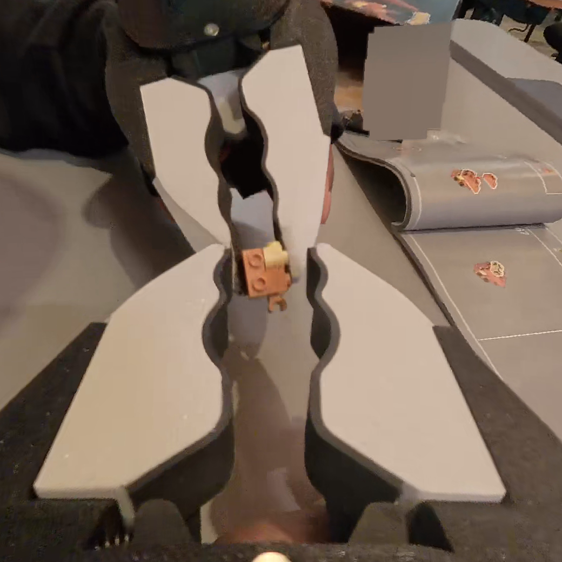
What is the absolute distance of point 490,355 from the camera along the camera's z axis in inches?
9.40

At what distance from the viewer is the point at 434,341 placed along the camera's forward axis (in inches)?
3.60

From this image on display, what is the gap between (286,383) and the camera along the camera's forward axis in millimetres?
210

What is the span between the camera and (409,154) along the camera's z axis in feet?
1.144

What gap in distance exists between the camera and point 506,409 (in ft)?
0.252

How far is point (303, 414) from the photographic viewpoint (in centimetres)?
20.0

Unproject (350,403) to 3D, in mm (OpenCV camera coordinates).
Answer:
(12, 22, 77)

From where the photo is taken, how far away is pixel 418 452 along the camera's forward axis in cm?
6.9

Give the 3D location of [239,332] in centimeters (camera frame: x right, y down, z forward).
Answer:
(-2.2, 2.7, 22.7)

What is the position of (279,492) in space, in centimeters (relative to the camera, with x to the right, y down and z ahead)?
(-0.1, 8.5, 17.4)

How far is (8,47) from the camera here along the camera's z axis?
10.67 inches

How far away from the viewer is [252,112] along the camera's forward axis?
0.550ft
